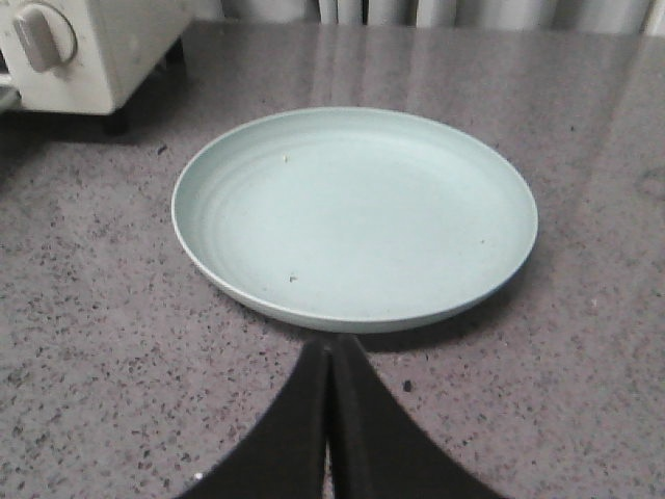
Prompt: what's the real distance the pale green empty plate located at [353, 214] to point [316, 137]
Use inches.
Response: 3.3 in

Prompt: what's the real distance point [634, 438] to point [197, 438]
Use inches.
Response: 6.7 in

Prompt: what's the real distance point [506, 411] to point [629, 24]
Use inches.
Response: 22.9 in

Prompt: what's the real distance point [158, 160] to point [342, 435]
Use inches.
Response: 12.3 in

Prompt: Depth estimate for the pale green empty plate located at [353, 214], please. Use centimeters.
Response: 30.9 cm

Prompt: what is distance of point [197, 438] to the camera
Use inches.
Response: 7.8 in

